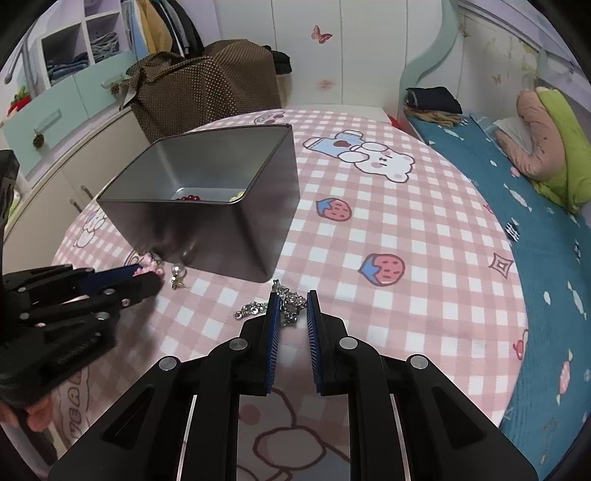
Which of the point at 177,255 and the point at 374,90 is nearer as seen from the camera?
the point at 177,255

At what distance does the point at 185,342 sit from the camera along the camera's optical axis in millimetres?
127

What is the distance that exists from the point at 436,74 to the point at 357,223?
1542 mm

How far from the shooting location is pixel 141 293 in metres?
0.128

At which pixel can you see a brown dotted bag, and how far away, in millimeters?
(207, 84), 607 millimeters

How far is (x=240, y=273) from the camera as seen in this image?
0.485 ft

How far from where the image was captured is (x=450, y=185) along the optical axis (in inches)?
7.67

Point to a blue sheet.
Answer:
(535, 281)

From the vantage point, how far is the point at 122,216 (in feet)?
0.443

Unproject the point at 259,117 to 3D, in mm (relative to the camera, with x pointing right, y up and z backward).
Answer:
(-57, 229, -358)

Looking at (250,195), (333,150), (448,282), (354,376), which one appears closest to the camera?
(354,376)

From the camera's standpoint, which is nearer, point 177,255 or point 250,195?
point 250,195

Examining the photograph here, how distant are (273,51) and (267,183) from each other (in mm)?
1313

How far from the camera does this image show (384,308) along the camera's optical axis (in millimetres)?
129

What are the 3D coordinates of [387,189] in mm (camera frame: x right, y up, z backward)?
(90, 54, -198)

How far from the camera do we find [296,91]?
1.248m

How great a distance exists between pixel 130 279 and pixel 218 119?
0.771m

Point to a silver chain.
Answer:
(251,308)

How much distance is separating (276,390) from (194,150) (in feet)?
0.673

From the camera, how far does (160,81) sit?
2.006ft
